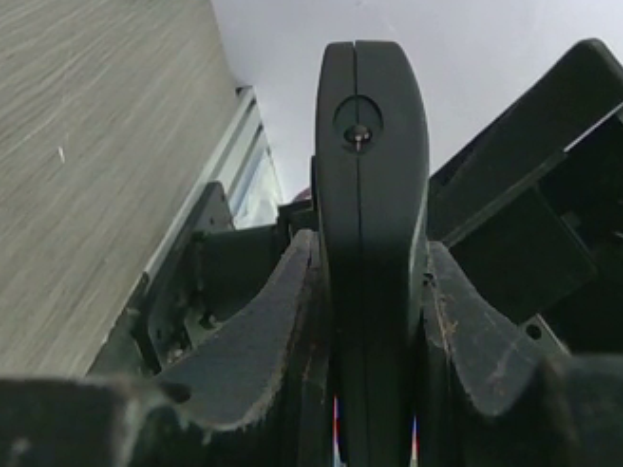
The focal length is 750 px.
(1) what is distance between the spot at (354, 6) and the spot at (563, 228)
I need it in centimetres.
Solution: 54.7 cm
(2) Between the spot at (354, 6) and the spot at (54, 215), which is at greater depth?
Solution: the spot at (354, 6)
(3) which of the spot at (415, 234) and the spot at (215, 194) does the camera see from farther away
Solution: the spot at (215, 194)
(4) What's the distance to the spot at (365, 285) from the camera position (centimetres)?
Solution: 9.4 cm
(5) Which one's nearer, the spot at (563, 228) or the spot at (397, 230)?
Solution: the spot at (397, 230)
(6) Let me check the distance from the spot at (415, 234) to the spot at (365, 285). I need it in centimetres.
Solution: 0.9 cm
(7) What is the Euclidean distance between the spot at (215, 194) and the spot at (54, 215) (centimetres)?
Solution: 23.1 cm
